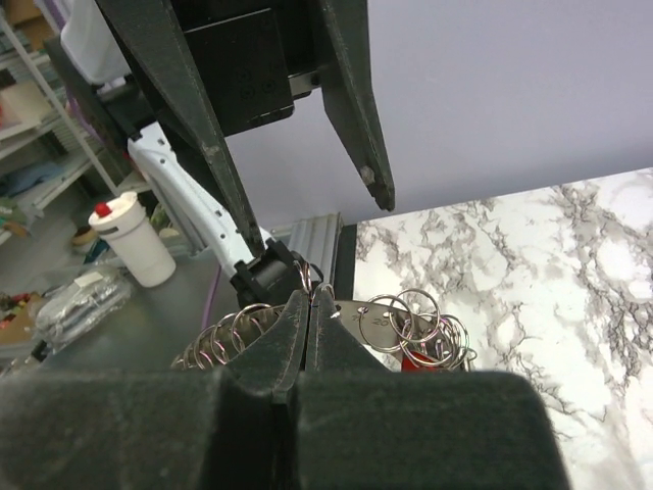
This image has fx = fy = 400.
Measure the point at x=583, y=276 to the point at x=169, y=285, straight line. [mm] Reply in plain English. -> 671 mm or so.
is the point at x=448, y=236 behind the point at x=169, y=285 depth-wise
(yes/no) -> No
From the camera, how far is the point at x=607, y=121 in mm? Reply in plain English. -> 627 mm.
Not the pixel distance, the real one: how far is the point at x=475, y=201 from the point at x=448, y=236 in mm? Reply in plain English. -> Close to 102 mm.
From this vantage point, how far off is the point at x=637, y=359 in mm? Reply in plain English. -> It's about 404 mm away.
